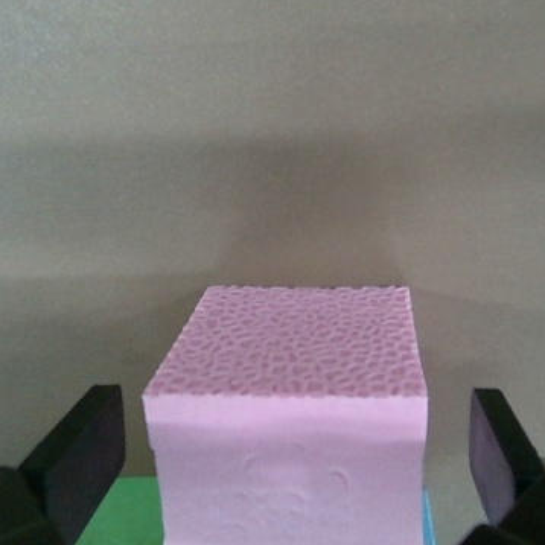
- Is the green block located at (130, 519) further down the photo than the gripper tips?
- yes
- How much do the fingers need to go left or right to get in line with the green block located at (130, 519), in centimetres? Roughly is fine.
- 5 centimetres to the left
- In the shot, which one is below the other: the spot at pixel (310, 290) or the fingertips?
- the fingertips
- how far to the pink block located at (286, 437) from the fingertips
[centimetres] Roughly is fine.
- about 5 centimetres
